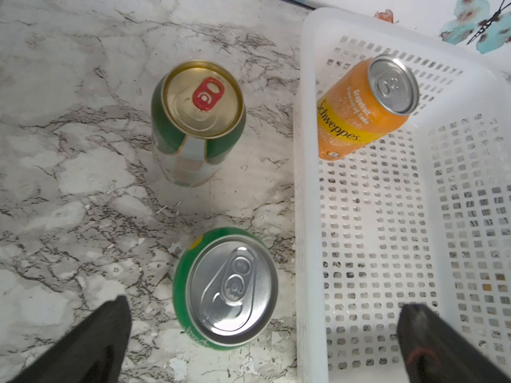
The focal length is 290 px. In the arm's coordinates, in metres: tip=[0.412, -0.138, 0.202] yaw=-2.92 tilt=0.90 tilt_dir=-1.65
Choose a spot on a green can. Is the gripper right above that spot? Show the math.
Green can: pixel (226, 285)
Going straight down, the gripper lands at: (217, 300)
Offset right in the image ≈ 0.005 m
Offset up in the image ≈ 0.007 m
Image right, in the arm's axes = (cos(yaw), sin(yaw)) = (cos(-2.92), sin(-2.92)) = (-0.976, -0.220)
Image up, in the arm's axes = (-sin(yaw), cos(yaw)) = (0.220, -0.976)
Move = offset right × image right + offset up × image up = 0.005 × (-0.976, -0.220) + 0.007 × (0.220, -0.976) = (-0.003, -0.008) m
Goal = tip + move = (0.412, -0.138) + (-0.003, -0.008) = (0.409, -0.146) m
Length of the move = √((-0.003)² + (-0.008)²) = 0.009 m
Lined up (within 0.02 m)? 0.009 < 0.02, so yes
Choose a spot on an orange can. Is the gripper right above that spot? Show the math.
Orange can: pixel (370, 101)
Going straight down, the gripper lands at: (217, 300)
Offset right in the image ≈ 0.115 m
Offset up in the image ≈ 0.133 m
Image right, in the arm's axes = (cos(yaw), sin(yaw)) = (cos(-2.92), sin(-2.92)) = (-0.976, -0.220)
Image up, in the arm's axes = (-sin(yaw), cos(yaw)) = (0.220, -0.976)
Move = offset right × image right + offset up × image up = 0.115 × (-0.976, -0.220) + 0.133 × (0.220, -0.976) = (-0.083, -0.155) m
Goal = tip + move = (0.412, -0.138) + (-0.083, -0.155) = (0.329, -0.293) m
Length of the move = √((-0.083)² + (-0.155)²) = 0.176 m
Lined up (within 0.02 m)? 0.176 ≥ 0.02, so no
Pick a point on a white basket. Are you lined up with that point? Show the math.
White basket: pixel (422, 217)
Going straight down, the gripper lands at: (217, 300)
Offset right in the image ≈ 0.276 m
Offset up in the image ≈ 0.074 m
Image right, in the arm's axes = (cos(yaw), sin(yaw)) = (cos(-2.92), sin(-2.92)) = (-0.976, -0.220)
Image up, in the arm's axes = (-sin(yaw), cos(yaw)) = (0.220, -0.976)
Move = offset right × image right + offset up × image up = 0.276 × (-0.976, -0.220) + 0.074 × (0.220, -0.976) = (-0.253, -0.133) m
Goal = tip + move = (0.412, -0.138) + (-0.253, -0.133) = (0.159, -0.271) m
Length of the move = √((-0.253)² + (-0.133)²) = 0.286 m
Lined up (within 0.02 m)? 0.286 ≥ 0.02, so no
